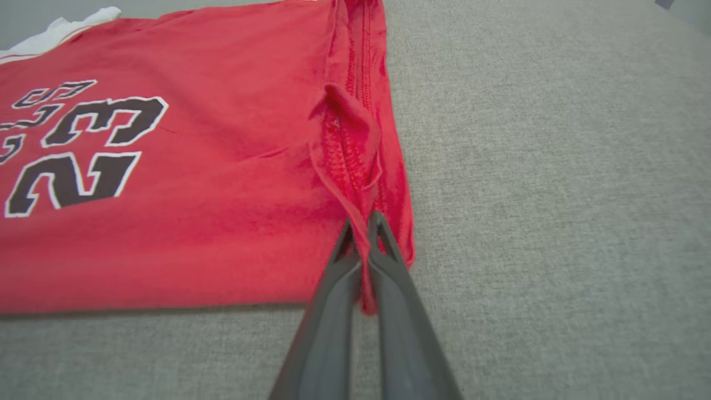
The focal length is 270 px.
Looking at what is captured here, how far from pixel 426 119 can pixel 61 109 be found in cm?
24.1

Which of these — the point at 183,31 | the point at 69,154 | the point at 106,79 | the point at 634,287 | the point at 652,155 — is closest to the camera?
the point at 634,287

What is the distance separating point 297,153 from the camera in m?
0.134

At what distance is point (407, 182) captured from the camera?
0.120m

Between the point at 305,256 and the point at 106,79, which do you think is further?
the point at 106,79

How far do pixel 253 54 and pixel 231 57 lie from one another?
15 mm

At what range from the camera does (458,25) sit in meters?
0.203

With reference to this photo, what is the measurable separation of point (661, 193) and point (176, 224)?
0.693ft

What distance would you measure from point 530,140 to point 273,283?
136mm

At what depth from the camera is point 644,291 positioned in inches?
3.70

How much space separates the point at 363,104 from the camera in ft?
0.498

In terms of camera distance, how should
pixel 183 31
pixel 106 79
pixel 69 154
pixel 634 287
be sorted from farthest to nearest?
pixel 183 31 → pixel 106 79 → pixel 69 154 → pixel 634 287

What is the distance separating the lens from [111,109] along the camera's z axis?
0.556ft

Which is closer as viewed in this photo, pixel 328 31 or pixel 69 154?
pixel 69 154

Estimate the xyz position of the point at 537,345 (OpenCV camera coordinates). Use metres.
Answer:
(0.062, 0.050, 0.091)

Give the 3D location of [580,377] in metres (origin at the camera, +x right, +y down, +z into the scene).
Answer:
(0.073, 0.058, 0.086)

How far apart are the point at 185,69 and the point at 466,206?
200 mm

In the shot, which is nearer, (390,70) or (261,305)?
(261,305)

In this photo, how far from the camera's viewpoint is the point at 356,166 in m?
0.123

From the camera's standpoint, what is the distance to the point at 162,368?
0.100 m

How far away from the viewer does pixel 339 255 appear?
0.084m

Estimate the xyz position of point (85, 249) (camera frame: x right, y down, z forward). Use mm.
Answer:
(-121, 23, 119)

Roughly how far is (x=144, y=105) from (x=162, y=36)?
0.302ft
